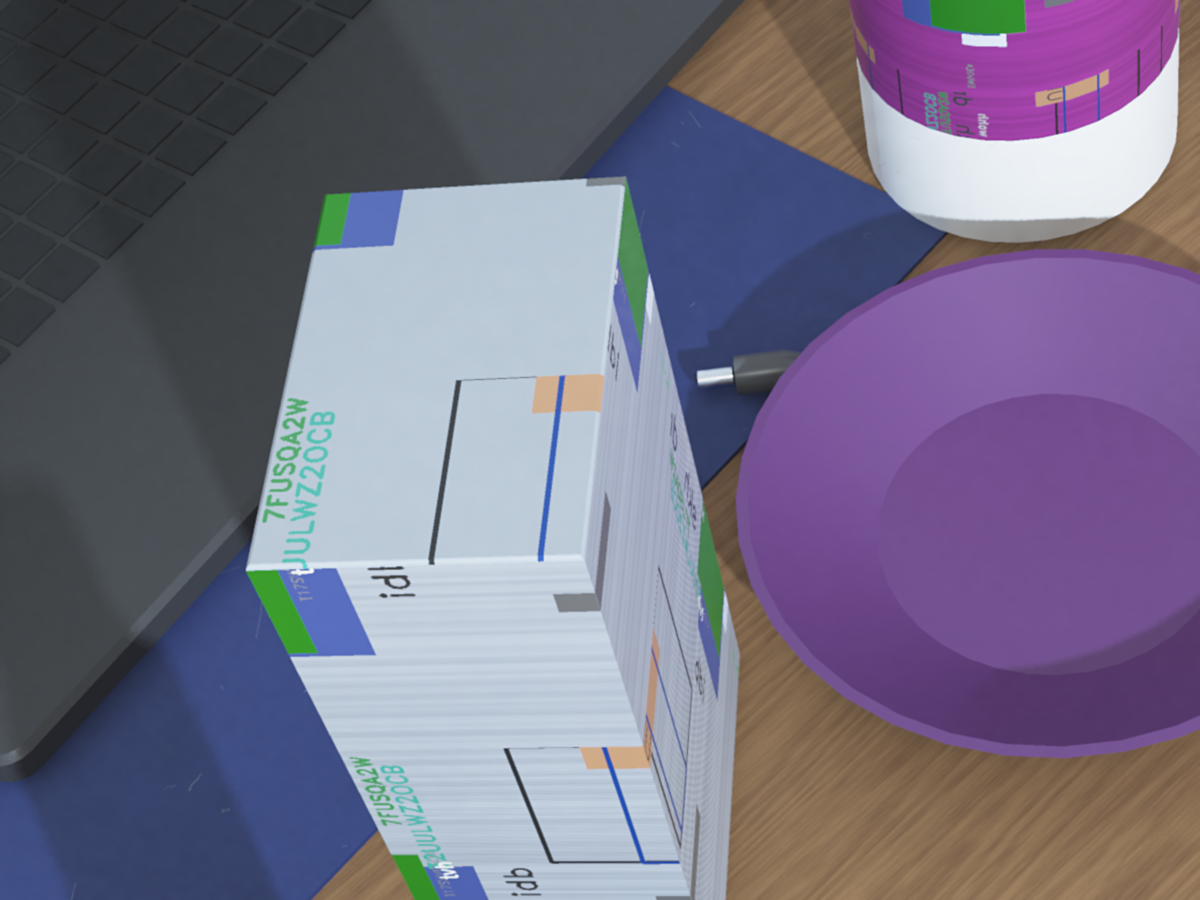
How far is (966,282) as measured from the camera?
630mm

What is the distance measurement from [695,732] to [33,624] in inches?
7.89

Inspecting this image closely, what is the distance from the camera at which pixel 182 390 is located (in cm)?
66.6

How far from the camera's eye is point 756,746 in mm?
580

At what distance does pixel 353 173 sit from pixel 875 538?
0.670 feet

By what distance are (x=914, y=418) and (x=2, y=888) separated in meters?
0.261

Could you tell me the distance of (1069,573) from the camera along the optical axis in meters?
0.590

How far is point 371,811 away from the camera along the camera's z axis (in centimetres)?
48.5

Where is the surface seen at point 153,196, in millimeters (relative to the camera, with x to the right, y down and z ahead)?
(-134, -76, 715)

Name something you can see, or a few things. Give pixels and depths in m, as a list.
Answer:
- plate (993, 504): 0.606 m
- plug (748, 372): 0.637 m

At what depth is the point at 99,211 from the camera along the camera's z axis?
0.715m

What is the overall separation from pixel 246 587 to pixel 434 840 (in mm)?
160

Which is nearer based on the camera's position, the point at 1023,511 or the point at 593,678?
the point at 593,678

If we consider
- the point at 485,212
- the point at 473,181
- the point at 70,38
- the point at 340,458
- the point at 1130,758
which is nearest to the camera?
the point at 340,458

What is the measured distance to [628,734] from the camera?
452 millimetres

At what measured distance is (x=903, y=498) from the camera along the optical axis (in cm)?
61.3

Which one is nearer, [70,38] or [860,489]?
[860,489]

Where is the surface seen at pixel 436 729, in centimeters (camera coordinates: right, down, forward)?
(-3.1, 5.4, 45.7)
